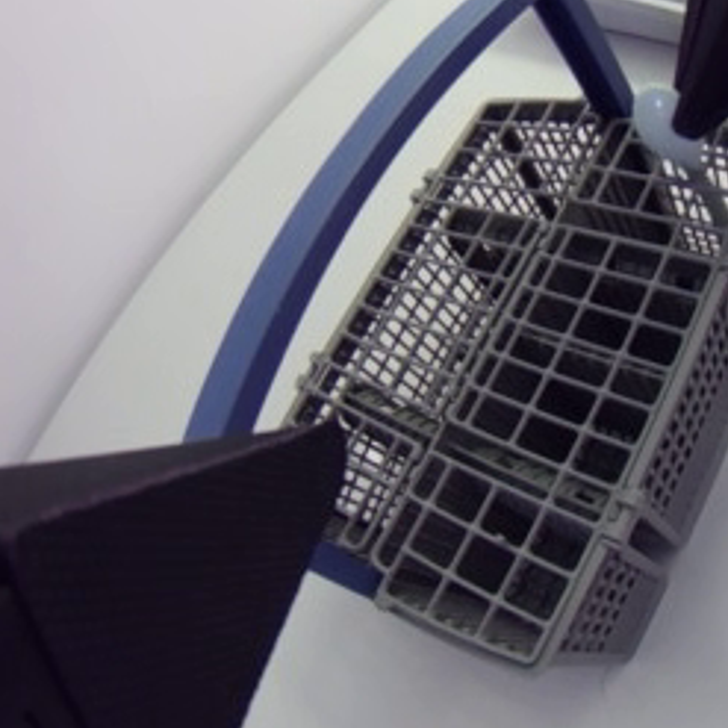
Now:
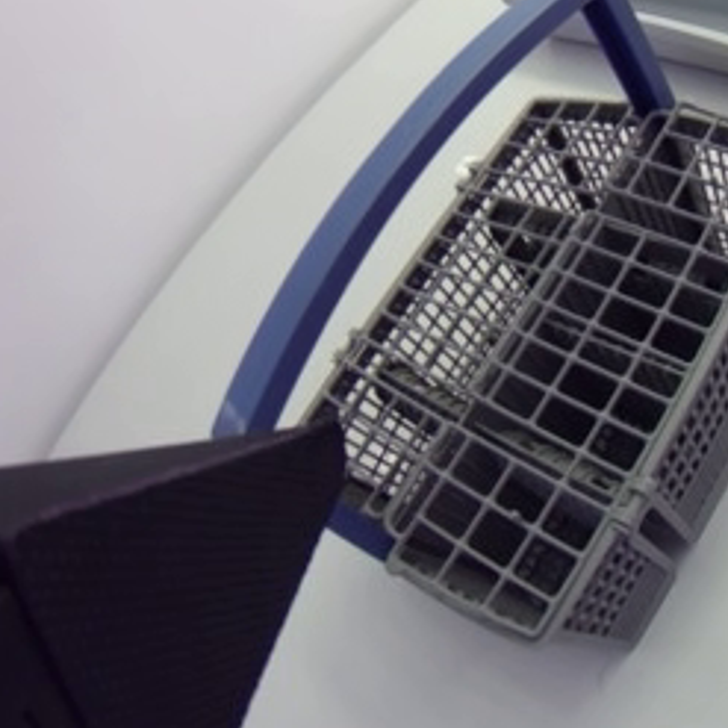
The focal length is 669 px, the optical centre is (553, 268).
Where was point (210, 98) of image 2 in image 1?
[197, 81]
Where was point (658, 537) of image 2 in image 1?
[648, 547]
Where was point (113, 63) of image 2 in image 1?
[97, 45]
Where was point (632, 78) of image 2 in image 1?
moved
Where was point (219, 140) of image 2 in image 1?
[206, 123]
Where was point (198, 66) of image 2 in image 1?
[185, 48]
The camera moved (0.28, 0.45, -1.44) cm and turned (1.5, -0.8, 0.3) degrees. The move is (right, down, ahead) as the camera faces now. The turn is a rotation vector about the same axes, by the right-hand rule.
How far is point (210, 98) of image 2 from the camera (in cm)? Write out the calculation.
In image 1: (197, 81)
Lens distortion: too large to triangulate
Depth by eye ≈ 58.7 cm
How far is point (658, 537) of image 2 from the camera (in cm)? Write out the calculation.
In image 1: (648, 547)
Lens distortion: too large to triangulate
Depth by eye ≈ 25.8 cm
